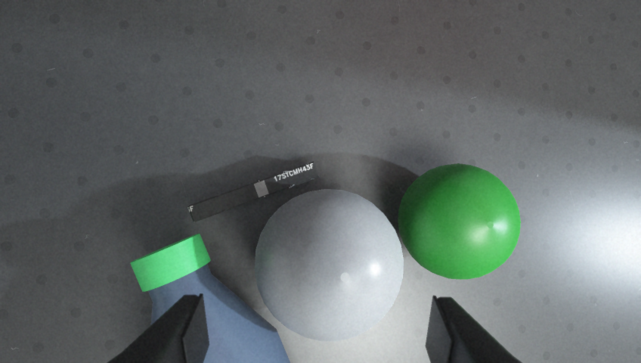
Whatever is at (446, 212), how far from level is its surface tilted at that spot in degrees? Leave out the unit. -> 37
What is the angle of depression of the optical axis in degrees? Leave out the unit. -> 80
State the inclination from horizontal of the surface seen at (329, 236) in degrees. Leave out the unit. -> 26
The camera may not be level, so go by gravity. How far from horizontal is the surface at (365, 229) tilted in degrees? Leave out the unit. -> 37
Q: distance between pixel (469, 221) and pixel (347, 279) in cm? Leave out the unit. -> 6.1
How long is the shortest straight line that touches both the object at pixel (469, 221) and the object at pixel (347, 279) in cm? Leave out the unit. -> 0.6
